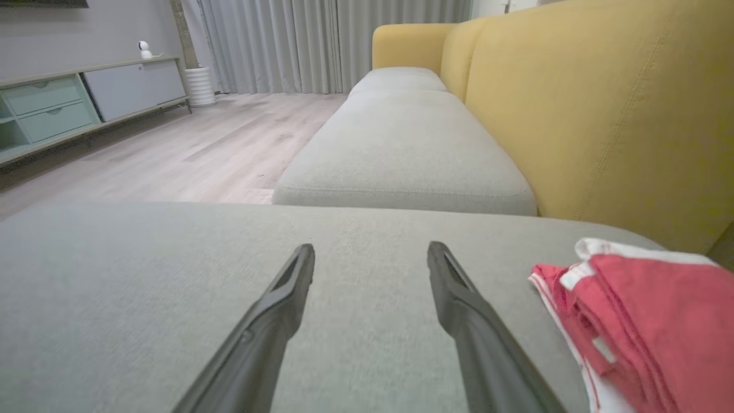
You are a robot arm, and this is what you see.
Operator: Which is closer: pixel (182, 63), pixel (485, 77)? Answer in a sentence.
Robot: Of pixel (485, 77) and pixel (182, 63), the one nearer the lens is pixel (485, 77).
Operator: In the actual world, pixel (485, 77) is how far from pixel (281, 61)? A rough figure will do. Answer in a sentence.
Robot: The direct distance between pixel (485, 77) and pixel (281, 61) works out to 10 feet.
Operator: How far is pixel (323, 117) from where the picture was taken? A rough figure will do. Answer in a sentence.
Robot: The depth of pixel (323, 117) is 8 feet.
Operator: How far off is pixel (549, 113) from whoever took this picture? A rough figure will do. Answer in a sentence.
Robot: The distance from the camera to pixel (549, 113) is 2 feet.
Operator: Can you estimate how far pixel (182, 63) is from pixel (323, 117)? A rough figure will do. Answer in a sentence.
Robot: The distance separating pixel (323, 117) and pixel (182, 63) is roughly 5 feet.
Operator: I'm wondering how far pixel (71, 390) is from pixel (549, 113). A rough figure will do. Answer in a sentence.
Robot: Pixel (71, 390) lies at a distance from pixel (549, 113) of about 3 feet.
